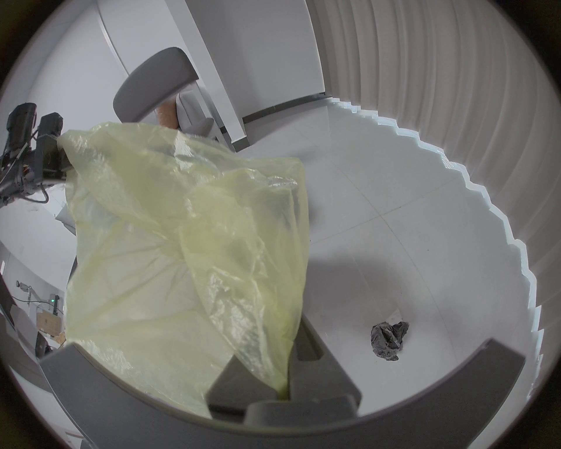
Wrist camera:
1. Quick one: depth of the point at (167, 117)?
a) 3469 mm b) 751 mm c) 1614 mm d) 350 mm
b
2. I want to know how far the point at (344, 105) is from the camera.
a) 1315 mm b) 4343 mm c) 2390 mm
a
3. Estimate depth: the point at (339, 157).
a) 567 mm b) 811 mm c) 396 mm d) 1160 mm
b
4. From where this photo was taken, how far away is the point at (355, 239)?
a) 1030 mm b) 528 mm
b
5. The point at (196, 111) vs the point at (226, 136), which is nearer the lens?
a) the point at (226, 136) b) the point at (196, 111)
b
6. Camera-to-point at (326, 282) range?
a) 978 mm b) 474 mm
b
7. Can you estimate how far the point at (344, 105) is from the point at (167, 117)?
a) 3272 mm b) 1682 mm
b
